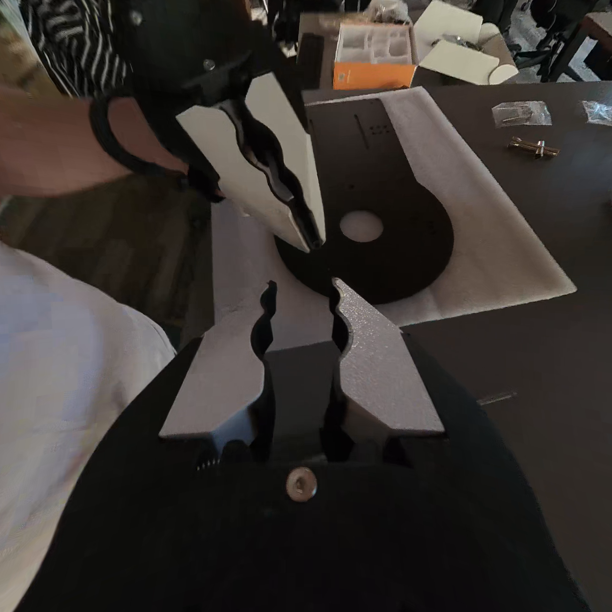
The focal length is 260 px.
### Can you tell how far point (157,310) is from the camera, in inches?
54.0 in.

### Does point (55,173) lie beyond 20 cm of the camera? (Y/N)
Y.

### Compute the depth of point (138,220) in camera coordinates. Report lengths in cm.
It's about 167.2 cm away.

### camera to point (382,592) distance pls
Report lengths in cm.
Estimated at 3.8 cm.

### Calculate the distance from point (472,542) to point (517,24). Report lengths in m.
Roughly 4.551 m.

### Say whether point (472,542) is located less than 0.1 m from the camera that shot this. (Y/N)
Y.

